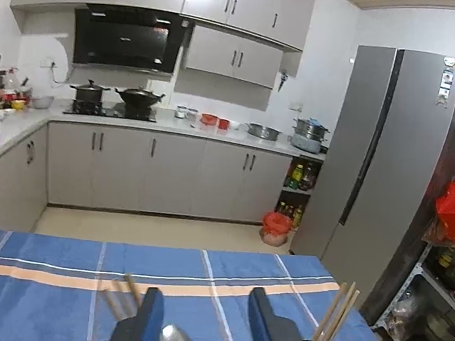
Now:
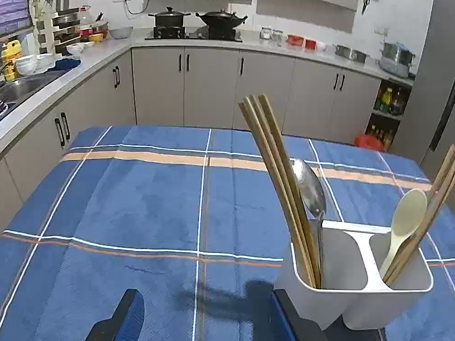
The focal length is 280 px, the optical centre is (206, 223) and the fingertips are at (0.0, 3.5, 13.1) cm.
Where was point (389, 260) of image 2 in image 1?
out of view
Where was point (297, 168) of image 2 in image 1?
[167, 335]
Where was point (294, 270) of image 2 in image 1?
out of view
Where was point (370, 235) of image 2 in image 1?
out of view
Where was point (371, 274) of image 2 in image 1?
out of view
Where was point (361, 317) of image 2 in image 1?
out of view
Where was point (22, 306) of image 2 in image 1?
out of view
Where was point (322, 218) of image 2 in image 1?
out of view
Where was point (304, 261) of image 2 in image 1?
out of view
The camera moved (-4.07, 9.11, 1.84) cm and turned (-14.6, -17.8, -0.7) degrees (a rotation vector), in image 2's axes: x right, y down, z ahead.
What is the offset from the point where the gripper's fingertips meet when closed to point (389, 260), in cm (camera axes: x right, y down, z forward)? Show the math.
Match in image 1: out of view, so can't triangulate
Estimated depth ≈ 24.6 cm
Right of the camera ≈ 19.1 cm
Down from the camera ≈ 3.9 cm
From the fingertips = (right, down, depth) - fingertips = (19.1, 3.9, 24.6) - (0.0, 3.5, 13.1) = (19.1, 0.4, 11.5) cm
If I closed now, would that point be between the fingertips? no
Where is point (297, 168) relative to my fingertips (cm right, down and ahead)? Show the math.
Match in image 1: (167, 335)
Lens distortion: too large to triangulate
Estimated depth ≈ 24.6 cm
Right of the camera ≈ 8.4 cm
Down from the camera ≈ -5.0 cm
From the fingertips = (right, down, depth) - fingertips = (8.4, -5.0, 24.6) - (0.0, 3.5, 13.1) = (8.4, -8.5, 11.5) cm
If I closed now, would that point be between the fingertips? no
